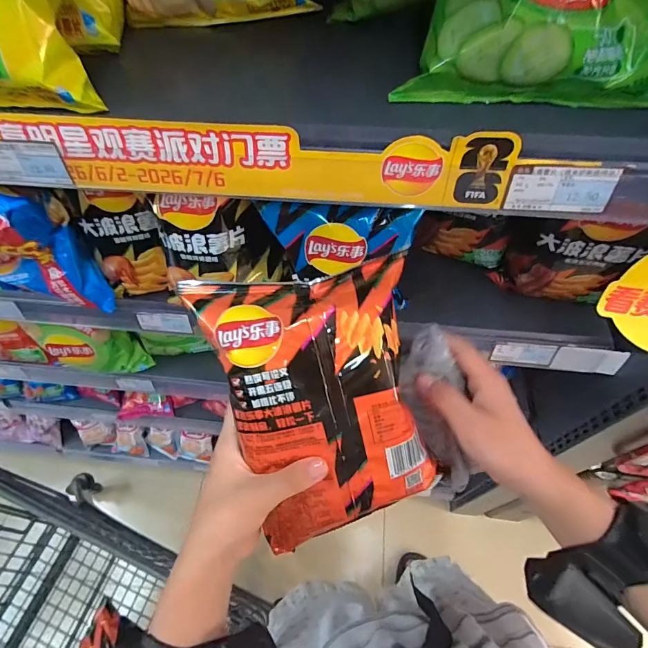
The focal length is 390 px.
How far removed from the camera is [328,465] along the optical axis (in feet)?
0.894

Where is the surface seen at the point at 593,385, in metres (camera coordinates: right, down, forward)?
(0.423, 0.096, 0.605)

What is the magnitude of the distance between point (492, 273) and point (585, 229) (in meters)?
0.141

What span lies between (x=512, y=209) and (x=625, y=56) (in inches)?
5.05

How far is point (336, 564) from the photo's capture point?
1192mm

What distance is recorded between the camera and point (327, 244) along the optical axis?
376mm

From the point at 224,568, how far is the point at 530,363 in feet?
1.442

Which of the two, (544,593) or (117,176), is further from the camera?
(117,176)

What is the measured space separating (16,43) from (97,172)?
9.5cm

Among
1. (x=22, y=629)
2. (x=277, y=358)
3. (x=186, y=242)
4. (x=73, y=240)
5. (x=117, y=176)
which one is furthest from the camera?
(x=22, y=629)

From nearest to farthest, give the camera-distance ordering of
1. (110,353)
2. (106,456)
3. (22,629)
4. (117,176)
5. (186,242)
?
(117,176) → (186,242) → (110,353) → (22,629) → (106,456)

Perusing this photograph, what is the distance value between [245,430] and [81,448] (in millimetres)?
1215

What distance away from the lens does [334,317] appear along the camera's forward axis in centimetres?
25.8

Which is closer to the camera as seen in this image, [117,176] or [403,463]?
[403,463]

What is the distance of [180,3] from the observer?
37.6cm

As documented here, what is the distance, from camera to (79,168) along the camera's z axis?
330 millimetres

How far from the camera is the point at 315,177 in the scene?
0.314 m

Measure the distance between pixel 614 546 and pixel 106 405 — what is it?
106.5cm

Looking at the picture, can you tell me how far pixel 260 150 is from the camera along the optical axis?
0.301 meters

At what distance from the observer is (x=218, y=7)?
38.2cm

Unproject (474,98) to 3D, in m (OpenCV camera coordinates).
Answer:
(0.126, -0.188, 0.321)

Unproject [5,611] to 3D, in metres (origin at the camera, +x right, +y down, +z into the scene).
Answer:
(-0.618, 0.559, 0.750)

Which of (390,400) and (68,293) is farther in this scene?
(68,293)
